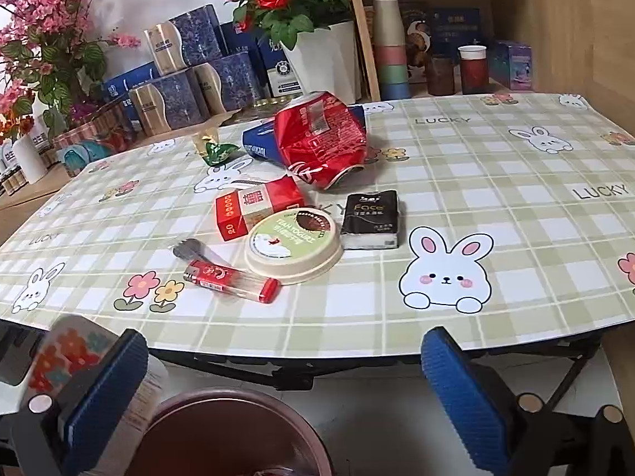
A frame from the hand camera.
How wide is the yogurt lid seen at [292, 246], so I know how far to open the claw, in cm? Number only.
8.0
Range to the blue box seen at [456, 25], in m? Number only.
0.717
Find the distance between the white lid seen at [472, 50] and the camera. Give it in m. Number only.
0.573
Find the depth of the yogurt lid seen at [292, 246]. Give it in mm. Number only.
283
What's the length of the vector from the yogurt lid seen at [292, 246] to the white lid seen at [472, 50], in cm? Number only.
63.5
